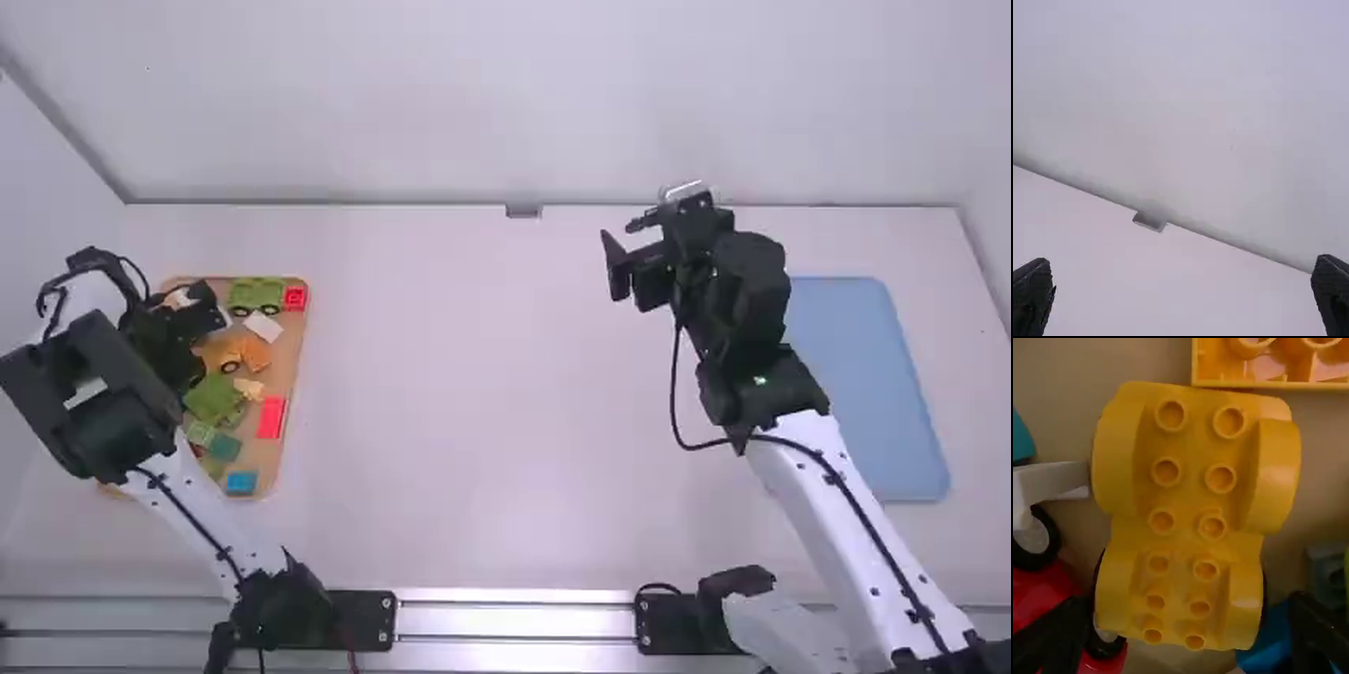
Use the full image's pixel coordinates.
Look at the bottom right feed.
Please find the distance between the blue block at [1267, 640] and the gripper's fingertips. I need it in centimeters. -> 4.2 centimeters.
